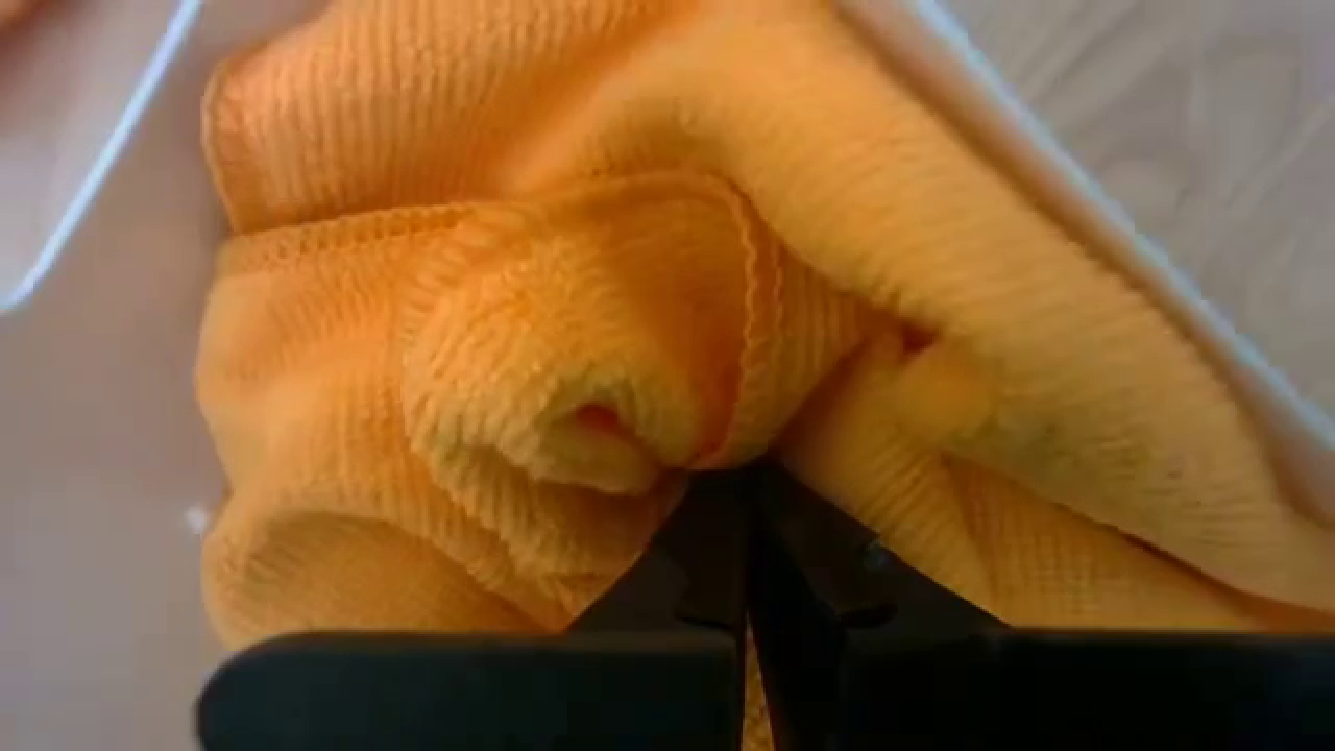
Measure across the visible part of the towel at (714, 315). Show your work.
Actual size ~ 14.4 cm
Opposite edges: (204, 324), (1155, 309)
Size in the image = sqrt((1155 - 204)**2 + (324 - 309)**2) = 951 px
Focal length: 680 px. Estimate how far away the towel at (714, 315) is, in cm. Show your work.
Depth = focal length * actual size / size in the image = 680 * 14.4 / 951 = 10.3 cm
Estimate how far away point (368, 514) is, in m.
0.099
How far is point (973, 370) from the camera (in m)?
0.091
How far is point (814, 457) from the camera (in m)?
0.100
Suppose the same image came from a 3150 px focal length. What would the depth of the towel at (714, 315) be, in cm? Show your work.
Depth = focal length * actual size / size in the image = 3150 * 14.4 / 951 = 47.7 cm
